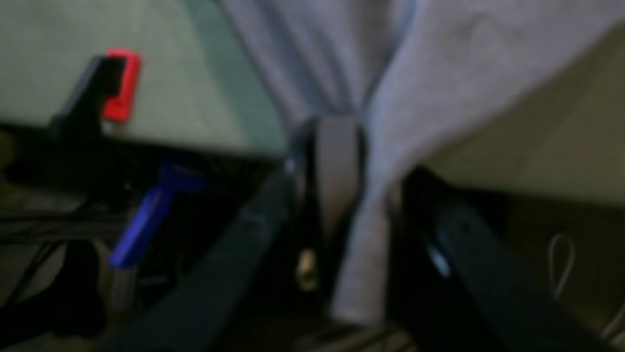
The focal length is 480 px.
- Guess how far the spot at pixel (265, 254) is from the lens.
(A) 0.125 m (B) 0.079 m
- (B)
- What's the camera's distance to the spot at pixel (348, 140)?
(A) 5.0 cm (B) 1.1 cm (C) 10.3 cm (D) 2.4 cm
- (C)
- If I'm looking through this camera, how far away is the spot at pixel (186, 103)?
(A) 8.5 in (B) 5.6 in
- (A)
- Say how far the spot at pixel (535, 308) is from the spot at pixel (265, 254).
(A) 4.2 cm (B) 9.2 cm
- (A)
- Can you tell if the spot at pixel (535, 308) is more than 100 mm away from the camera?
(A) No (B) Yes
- (A)
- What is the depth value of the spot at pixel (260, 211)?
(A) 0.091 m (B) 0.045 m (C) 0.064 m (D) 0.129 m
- (A)
